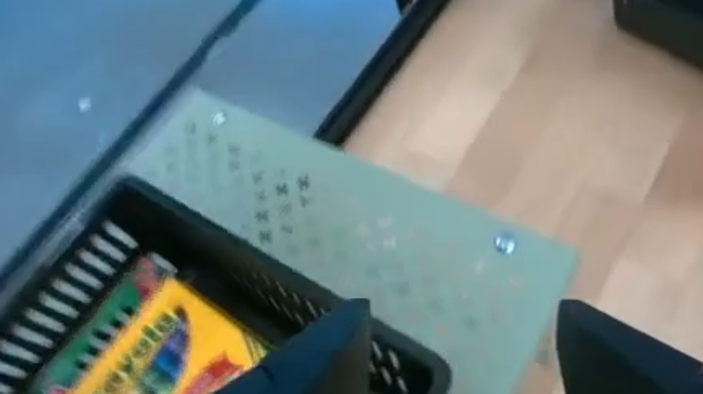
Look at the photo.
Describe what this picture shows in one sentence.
A dark basket holding a colorful yellow and green box sits by a pale green board with rows of small marks, next to a light wood surface, with dark gripper fingers at the bottom.
The crayon box at (x=158, y=347) is how far from the camera in mm? A rough figure will do.
213 millimetres
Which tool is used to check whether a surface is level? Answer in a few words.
A spirit level
Give an estimate of the distance between the crayon box at (x=158, y=347) and the black basket at (x=70, y=282). Measure in mm. A rough figure will do.
42 millimetres
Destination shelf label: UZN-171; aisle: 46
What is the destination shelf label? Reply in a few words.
UZN-171
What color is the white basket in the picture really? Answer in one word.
Black
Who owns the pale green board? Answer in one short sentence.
The photo can't tell me who owns it.
From where this photo was taken, how far away is the black basket at (x=70, y=282) in mm? A rough figure will do.
217 millimetres
